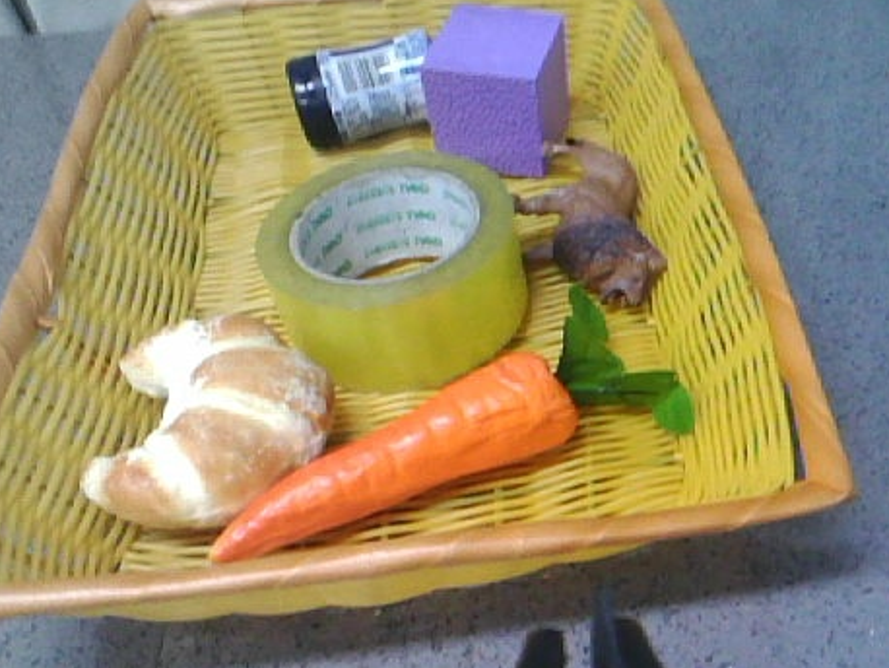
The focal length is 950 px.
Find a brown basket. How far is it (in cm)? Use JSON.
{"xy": [183, 144], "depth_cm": 50.9}
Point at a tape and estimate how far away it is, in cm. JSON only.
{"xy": [391, 255], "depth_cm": 46.9}
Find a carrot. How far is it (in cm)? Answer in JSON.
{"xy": [507, 412], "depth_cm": 35.7}
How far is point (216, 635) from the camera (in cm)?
34.8
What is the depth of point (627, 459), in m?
0.384
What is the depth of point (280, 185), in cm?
51.8
